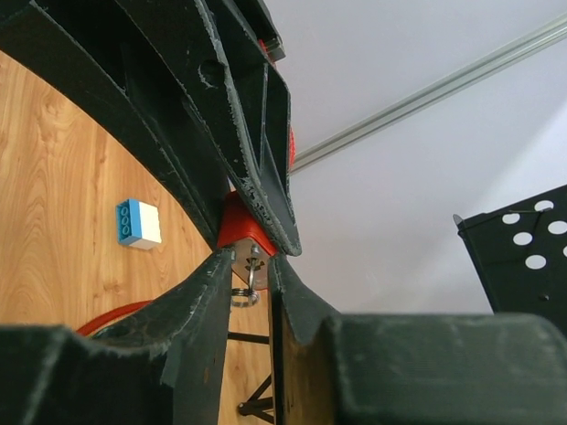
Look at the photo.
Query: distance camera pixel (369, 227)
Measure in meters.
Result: Around 0.854 meters
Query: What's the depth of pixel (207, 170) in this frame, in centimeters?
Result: Around 16.0 centimeters
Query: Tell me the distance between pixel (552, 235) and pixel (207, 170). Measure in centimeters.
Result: Around 52.9 centimeters
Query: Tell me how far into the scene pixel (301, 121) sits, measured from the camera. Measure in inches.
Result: Around 34.7 inches
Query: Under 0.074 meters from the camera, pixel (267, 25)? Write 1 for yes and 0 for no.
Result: 0
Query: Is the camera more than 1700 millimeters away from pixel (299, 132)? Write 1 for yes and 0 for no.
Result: 0
